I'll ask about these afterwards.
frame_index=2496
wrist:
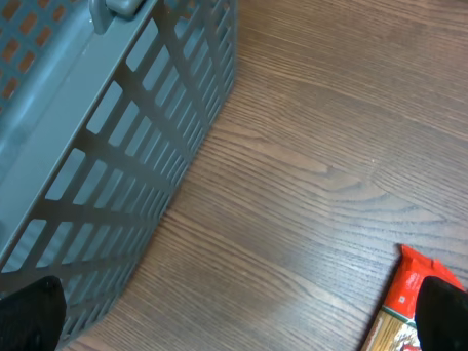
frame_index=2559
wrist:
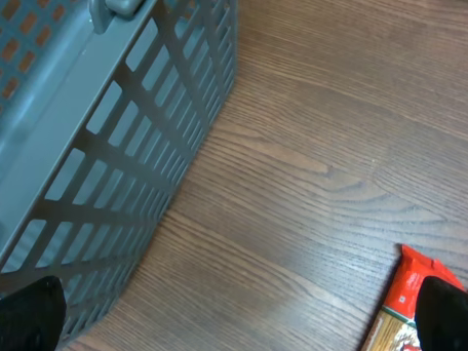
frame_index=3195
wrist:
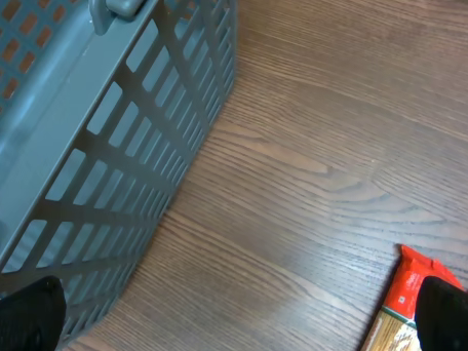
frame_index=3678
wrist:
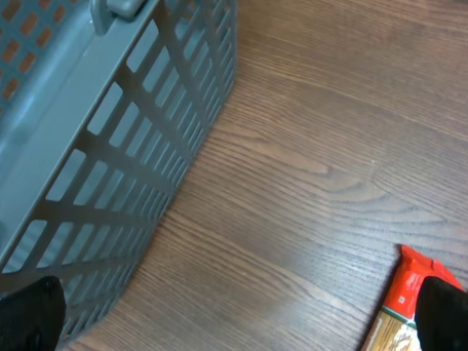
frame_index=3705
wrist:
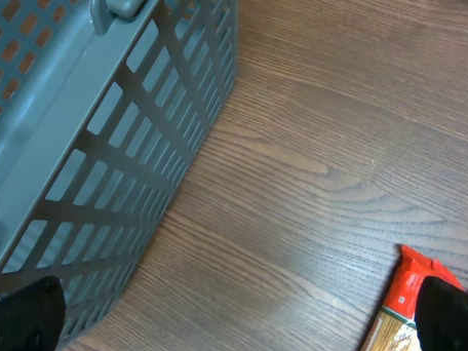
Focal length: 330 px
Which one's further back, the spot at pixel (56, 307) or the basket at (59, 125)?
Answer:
The basket at (59, 125).
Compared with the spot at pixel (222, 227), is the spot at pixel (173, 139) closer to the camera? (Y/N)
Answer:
Y.
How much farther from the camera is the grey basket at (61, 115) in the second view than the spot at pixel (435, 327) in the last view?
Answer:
5.5 centimetres.
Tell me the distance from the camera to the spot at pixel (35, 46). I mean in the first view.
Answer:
Approx. 39.2 centimetres.
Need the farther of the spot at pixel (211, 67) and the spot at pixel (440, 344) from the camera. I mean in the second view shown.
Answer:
The spot at pixel (211, 67).
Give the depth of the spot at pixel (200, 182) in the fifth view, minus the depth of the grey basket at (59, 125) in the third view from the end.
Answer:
25.3 centimetres.
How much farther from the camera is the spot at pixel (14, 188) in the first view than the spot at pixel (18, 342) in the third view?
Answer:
3.6 centimetres.
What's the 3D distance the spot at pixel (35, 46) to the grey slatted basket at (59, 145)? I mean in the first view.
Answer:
Approx. 35.8 centimetres.
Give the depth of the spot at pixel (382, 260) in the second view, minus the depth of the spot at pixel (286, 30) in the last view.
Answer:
-6.8 centimetres.
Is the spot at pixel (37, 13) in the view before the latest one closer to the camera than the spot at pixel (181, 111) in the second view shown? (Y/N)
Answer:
N.
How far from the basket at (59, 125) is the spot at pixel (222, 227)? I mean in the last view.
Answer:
Approx. 25.8 centimetres.
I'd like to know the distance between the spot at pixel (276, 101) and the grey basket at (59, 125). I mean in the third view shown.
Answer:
Approx. 29.7 centimetres.
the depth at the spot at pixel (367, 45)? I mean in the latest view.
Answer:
Approx. 39.8 centimetres.
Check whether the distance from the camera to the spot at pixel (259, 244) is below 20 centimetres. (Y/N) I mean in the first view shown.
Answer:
N.
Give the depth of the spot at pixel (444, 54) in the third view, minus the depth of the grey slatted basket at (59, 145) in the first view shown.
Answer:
27.1 centimetres.
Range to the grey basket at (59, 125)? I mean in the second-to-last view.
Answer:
Approx. 13.5 centimetres.
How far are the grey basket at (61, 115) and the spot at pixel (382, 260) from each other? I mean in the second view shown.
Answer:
Approx. 33.0 centimetres.
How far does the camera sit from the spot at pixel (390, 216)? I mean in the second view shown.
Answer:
Approx. 35.5 centimetres.
